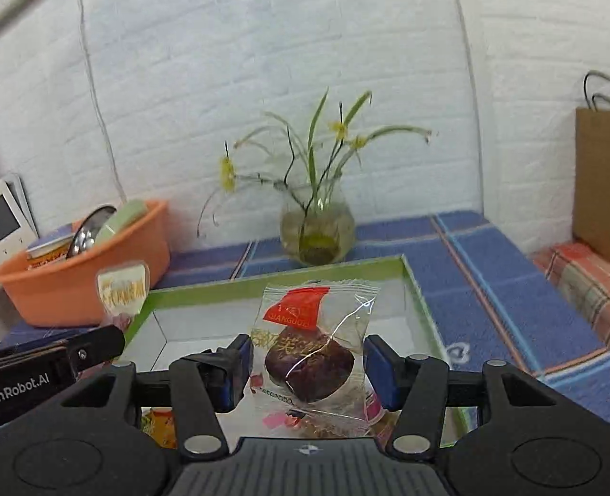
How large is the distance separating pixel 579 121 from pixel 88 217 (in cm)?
82.9

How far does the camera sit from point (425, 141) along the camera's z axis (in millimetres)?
549

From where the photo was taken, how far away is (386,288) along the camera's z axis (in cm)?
34.0

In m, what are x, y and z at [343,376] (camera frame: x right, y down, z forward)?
(0.014, 0.045, 0.120)

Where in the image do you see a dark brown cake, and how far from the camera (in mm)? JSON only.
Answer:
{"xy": [309, 359], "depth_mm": 122}

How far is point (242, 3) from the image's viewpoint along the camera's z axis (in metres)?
0.477

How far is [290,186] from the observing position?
1.621ft

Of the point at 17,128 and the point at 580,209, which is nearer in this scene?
the point at 580,209

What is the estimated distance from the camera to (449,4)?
44.6 centimetres

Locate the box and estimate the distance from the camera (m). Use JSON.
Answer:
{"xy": [414, 288], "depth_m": 0.278}

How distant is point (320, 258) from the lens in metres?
0.494

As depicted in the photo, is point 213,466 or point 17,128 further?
point 17,128

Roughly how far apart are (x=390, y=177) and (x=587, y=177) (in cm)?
38.2

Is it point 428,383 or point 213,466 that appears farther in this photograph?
point 428,383

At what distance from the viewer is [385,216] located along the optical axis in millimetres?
610

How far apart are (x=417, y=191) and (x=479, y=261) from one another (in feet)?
0.666

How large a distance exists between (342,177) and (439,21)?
1.046ft

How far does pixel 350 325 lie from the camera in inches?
5.04

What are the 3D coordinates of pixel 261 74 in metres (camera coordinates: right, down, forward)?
(-0.072, -0.283, 0.529)
